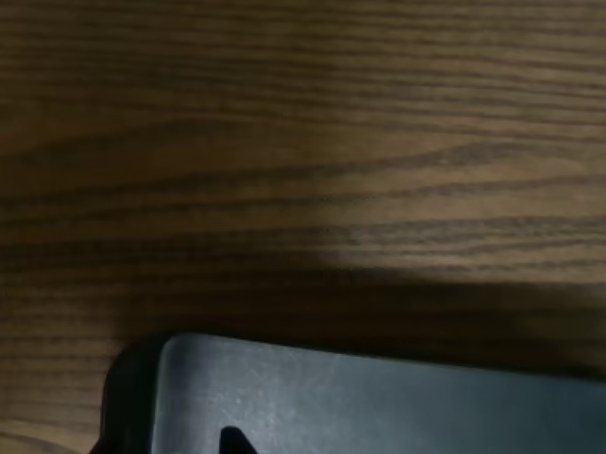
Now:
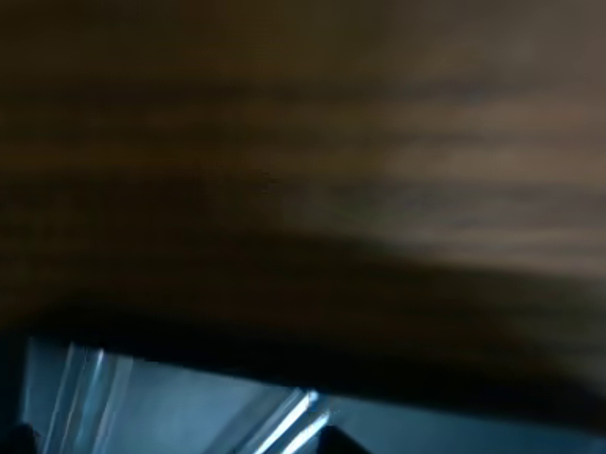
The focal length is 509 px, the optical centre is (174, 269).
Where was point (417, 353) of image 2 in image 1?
[457, 351]
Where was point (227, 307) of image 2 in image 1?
[305, 325]
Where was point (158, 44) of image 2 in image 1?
[242, 143]
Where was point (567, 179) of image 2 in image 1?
[552, 211]
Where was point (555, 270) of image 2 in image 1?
[556, 279]
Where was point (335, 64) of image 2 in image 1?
[367, 146]
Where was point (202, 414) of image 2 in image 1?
[293, 408]
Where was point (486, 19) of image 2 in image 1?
[470, 107]
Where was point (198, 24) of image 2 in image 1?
[268, 128]
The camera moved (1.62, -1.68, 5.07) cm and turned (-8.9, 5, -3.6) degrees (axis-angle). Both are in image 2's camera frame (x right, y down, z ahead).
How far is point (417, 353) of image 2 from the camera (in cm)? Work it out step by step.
Same point in image 1: (457, 351)
Lens distortion: small
With the camera's turn undone = (457, 351) rotated by (8.9, -5, 3.6) degrees = (395, 285)
Shift in y = 285 − 353 = -68 px
Pixels from centre = 285 − 269 = 16 px
Depth = (focal length × move down − pixels from centre × move ahead) / shift = (509 × (-1.68) − 16 × 5.07) / (-68) = (-855.12 − 81.12) / (-68) = -936.24 / (-68) = 13.8 cm
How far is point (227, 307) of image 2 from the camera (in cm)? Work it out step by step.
Same point in image 1: (305, 325)
Lens distortion: small
With the camera's turn undone = (305, 325) rotated by (8.9, -5, 3.6) degrees = (257, 252)
Shift in y = 252 − 307 = -55 px
Pixels from centre = 252 − 269 = -17 px
Depth = (focal length × move down − pixels from centre × move ahead) / shift = (509 × (-1.68) − (-17) × 5.07) / (-55) = (-855.12 − (-86.19)) / (-55) = -768.93 / (-55) = 14.0 cm
